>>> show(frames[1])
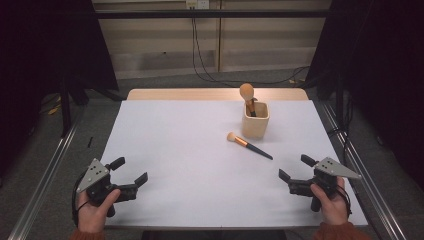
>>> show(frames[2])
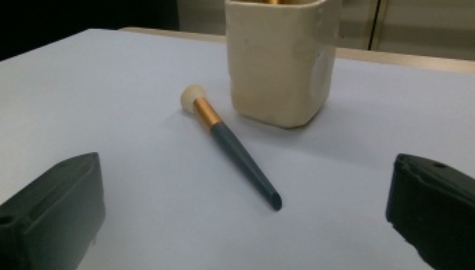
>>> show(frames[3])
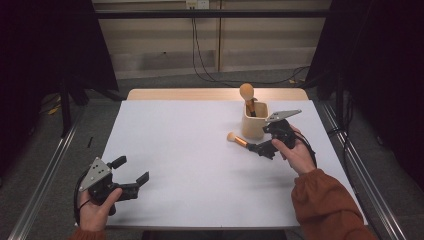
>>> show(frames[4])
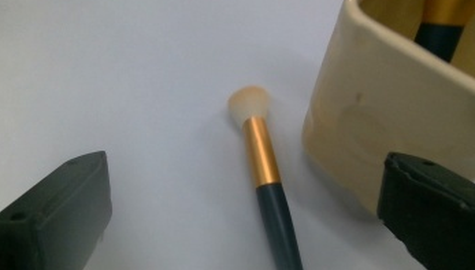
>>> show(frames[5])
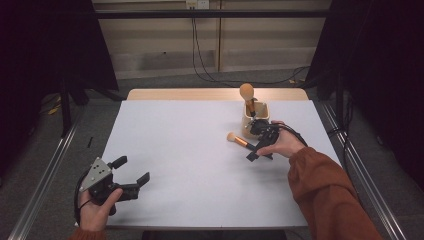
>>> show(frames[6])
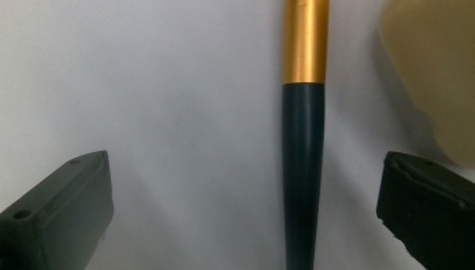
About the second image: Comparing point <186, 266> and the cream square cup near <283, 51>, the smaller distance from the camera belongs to point <186, 266>.
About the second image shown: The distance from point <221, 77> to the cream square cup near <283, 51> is 6.4 inches.
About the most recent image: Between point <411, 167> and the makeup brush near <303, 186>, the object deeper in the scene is the makeup brush near <303, 186>.
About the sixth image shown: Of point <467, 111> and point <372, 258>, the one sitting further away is point <372, 258>.
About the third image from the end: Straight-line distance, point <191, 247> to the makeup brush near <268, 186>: 2.3 inches.
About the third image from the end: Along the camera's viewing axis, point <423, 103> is 4.3 inches out.
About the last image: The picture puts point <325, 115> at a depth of 5.2 inches.
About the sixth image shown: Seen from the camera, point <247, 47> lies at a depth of 5.3 inches.
